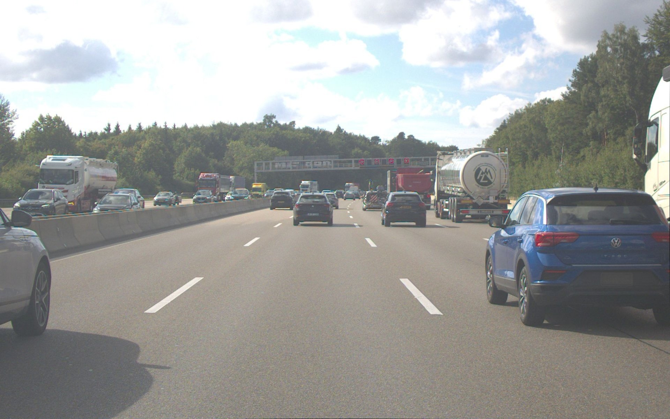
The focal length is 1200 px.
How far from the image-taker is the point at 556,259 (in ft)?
38.6

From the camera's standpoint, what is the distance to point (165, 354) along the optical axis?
11.1 m

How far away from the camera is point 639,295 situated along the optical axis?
37.3 ft

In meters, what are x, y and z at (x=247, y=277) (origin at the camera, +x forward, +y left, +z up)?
(20.79, 1.49, -1.25)

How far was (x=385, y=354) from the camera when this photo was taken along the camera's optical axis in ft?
37.1

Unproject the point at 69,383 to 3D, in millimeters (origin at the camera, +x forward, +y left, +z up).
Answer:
(9378, 2068, -1387)

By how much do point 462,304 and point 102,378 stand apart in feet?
23.6

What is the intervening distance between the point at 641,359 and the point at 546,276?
5.58 feet

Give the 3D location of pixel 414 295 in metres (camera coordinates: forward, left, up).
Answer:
(17.30, -1.19, -1.30)

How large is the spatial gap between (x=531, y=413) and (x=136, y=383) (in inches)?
125

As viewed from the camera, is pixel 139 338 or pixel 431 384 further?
pixel 139 338

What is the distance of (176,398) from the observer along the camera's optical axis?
8.87 m

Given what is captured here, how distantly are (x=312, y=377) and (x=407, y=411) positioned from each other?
174cm

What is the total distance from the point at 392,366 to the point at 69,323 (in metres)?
4.74

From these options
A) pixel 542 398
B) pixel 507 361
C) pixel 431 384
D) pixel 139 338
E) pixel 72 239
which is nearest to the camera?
pixel 542 398

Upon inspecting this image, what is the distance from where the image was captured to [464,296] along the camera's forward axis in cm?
1722

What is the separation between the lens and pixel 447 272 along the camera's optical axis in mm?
22146

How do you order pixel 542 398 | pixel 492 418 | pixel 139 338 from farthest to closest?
pixel 139 338, pixel 542 398, pixel 492 418

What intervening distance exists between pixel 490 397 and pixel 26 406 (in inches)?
133

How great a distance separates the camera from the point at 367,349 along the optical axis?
1152 centimetres

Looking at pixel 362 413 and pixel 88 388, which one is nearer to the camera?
pixel 362 413

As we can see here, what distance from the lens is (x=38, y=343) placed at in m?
11.8

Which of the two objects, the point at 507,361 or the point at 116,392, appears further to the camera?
the point at 507,361
